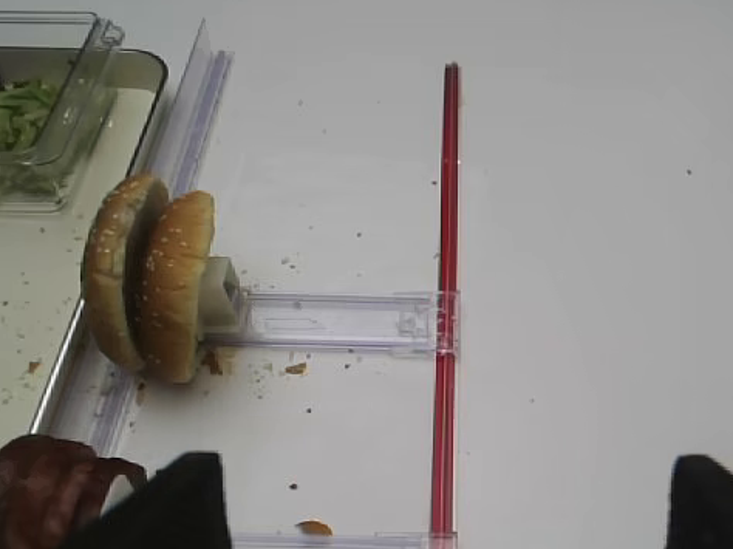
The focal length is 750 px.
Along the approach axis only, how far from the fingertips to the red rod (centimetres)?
Roughly 21.9 cm ahead of the tips.

